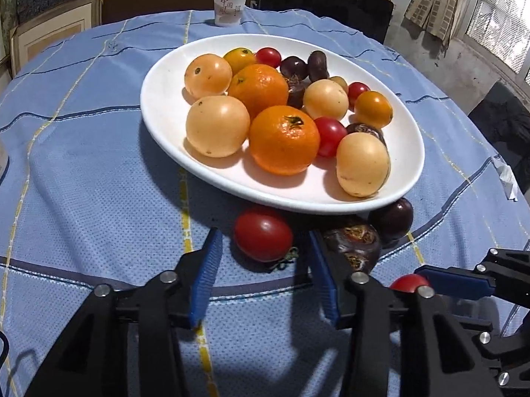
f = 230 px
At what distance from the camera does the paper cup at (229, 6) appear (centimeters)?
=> ~34.8 centimeters
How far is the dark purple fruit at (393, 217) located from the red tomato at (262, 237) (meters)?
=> ~0.086 meters
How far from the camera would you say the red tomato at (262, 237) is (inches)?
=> ~4.2 inches
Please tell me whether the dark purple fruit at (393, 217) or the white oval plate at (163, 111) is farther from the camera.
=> the white oval plate
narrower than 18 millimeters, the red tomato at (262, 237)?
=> no
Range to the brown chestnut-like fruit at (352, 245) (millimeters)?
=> ~113 millimeters
